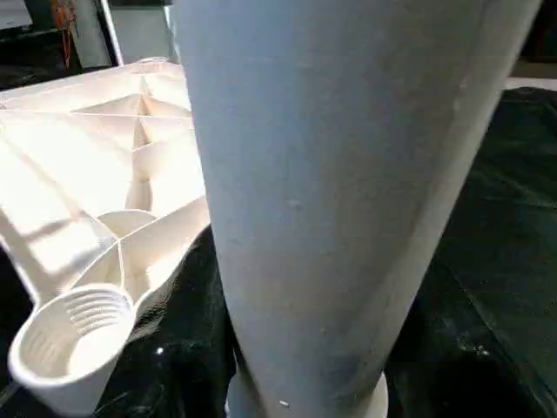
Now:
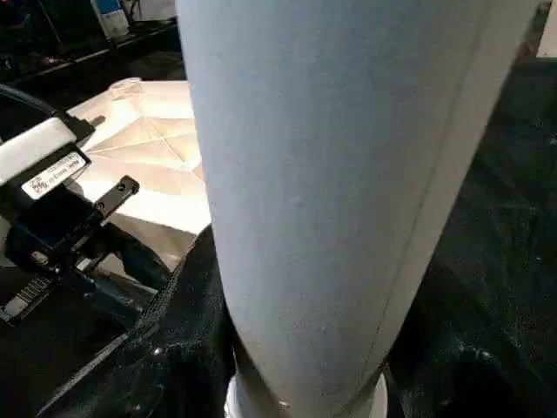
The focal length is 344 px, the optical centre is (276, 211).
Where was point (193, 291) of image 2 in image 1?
on the gripper
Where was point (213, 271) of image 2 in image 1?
on the gripper
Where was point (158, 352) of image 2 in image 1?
on the gripper
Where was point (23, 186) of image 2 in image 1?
out of view
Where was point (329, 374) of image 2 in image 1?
on the gripper
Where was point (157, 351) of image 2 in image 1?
on the gripper
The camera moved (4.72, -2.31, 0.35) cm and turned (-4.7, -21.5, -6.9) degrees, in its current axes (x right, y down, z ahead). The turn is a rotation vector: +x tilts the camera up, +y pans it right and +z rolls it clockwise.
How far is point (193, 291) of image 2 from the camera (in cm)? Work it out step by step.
Same point in image 1: it moves with the camera, so can't triangulate
Estimated depth ≈ 7.0 cm
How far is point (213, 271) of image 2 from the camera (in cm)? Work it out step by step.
Same point in image 1: it moves with the camera, so can't triangulate
Estimated depth ≈ 7.5 cm
